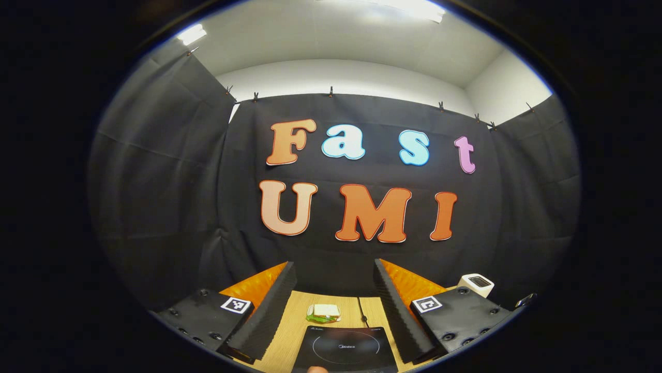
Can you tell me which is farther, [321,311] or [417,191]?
[417,191]

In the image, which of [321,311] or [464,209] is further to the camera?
[464,209]

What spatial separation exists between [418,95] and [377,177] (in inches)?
40.25

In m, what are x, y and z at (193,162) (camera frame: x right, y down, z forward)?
(-0.707, -0.152, 0.631)

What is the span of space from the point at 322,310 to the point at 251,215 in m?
0.64

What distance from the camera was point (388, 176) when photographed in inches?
29.35

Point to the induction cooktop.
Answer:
(345,348)

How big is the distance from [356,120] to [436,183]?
57.1 centimetres

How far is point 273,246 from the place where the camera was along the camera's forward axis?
0.77 metres

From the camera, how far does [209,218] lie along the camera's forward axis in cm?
70.7

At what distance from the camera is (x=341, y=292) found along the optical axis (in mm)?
731

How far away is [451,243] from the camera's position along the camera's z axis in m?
0.69

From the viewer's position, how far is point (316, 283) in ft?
2.43

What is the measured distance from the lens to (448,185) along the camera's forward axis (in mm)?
727

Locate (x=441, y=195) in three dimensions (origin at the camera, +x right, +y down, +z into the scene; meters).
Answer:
(0.585, 0.040, 0.717)

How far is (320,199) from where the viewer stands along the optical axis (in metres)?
0.77

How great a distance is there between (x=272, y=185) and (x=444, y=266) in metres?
1.10
